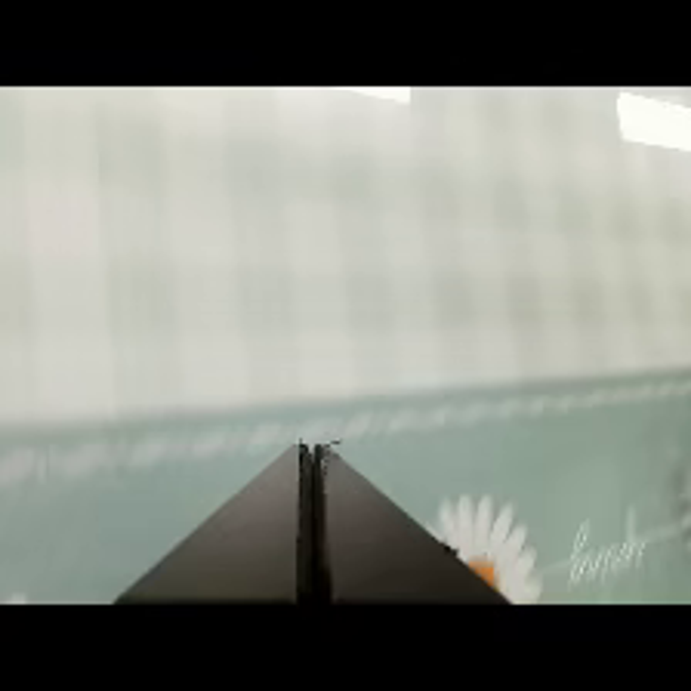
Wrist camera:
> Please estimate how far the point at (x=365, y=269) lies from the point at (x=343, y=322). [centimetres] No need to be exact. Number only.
4
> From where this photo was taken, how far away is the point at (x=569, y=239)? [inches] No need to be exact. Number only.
24
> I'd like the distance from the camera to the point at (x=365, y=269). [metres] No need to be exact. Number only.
0.48
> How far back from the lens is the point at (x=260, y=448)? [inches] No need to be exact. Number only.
17
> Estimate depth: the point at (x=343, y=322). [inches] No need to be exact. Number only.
18
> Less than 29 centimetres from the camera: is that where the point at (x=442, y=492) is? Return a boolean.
false
